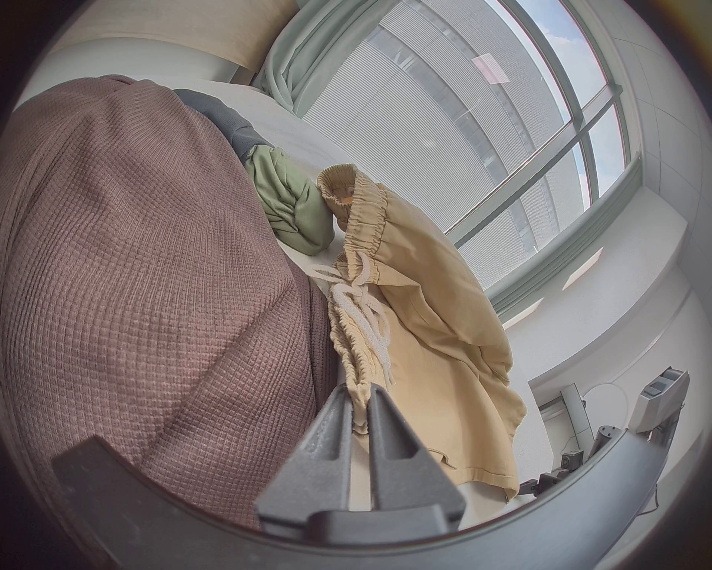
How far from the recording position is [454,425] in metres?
0.153

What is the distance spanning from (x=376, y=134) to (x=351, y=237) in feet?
3.736

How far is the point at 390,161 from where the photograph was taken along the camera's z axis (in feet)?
3.420

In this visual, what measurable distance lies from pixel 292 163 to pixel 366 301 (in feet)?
0.530

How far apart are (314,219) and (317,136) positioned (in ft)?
2.328

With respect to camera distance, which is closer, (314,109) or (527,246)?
(314,109)

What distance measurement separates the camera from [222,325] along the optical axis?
63mm

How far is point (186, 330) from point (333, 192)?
189 mm

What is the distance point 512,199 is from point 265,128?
59.69 inches

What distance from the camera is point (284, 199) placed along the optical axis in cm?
16.0

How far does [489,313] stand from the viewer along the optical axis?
0.173 metres

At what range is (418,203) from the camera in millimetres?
1237

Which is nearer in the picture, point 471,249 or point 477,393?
point 477,393

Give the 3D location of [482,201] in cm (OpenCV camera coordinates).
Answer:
(95.2, -62.6, 121.3)

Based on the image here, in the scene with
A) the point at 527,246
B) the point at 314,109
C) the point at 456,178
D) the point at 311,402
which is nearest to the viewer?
the point at 311,402

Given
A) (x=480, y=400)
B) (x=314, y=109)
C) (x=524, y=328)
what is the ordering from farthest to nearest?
(x=524, y=328) > (x=314, y=109) > (x=480, y=400)

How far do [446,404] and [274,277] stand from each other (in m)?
0.200

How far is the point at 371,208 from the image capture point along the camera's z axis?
5.77 inches

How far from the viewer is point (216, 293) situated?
0.218ft

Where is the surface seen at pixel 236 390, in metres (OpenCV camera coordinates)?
(-0.046, 0.041, 0.062)

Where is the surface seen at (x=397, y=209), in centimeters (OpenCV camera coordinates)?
(3.4, -6.2, 15.0)

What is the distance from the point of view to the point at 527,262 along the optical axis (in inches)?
54.86
